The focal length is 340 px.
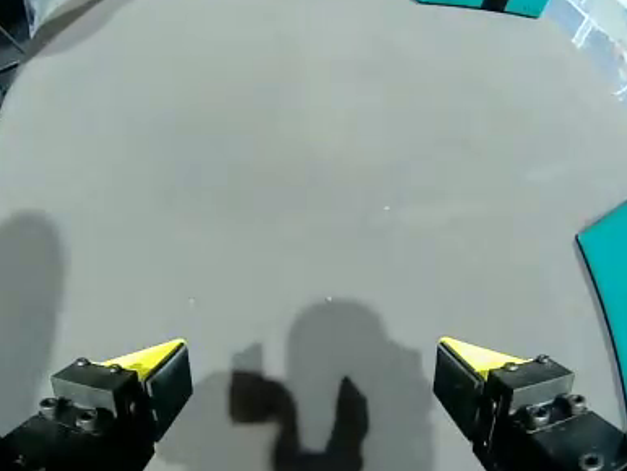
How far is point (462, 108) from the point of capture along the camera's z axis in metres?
0.332

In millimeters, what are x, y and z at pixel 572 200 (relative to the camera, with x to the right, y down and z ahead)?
(285, -36, 299)

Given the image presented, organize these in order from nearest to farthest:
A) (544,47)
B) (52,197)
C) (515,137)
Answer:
(52,197) → (515,137) → (544,47)

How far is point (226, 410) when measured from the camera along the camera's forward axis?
206 mm

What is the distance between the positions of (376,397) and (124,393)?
0.628 feet

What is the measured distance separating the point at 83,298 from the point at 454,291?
291mm

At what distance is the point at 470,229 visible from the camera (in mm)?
274

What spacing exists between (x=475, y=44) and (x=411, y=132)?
0.227 metres

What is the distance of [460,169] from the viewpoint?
29.7 cm

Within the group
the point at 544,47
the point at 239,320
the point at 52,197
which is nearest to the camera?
the point at 239,320

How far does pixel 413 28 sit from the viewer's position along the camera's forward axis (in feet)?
1.267

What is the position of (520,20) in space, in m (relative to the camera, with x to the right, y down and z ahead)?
(0.382, -0.389, 0.453)

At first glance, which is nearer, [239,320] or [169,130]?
[239,320]

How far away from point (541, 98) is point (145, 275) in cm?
49.9

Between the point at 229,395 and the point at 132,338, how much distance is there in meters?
0.082

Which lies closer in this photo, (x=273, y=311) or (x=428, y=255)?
(x=273, y=311)

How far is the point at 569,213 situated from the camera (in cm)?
29.2

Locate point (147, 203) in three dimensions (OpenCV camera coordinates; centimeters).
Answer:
(-13.7, -2.5, 26.0)

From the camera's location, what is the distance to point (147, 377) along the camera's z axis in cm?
7.7

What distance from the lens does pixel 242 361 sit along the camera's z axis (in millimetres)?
221

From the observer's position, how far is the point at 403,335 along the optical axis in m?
0.236

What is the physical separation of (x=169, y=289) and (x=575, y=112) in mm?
539
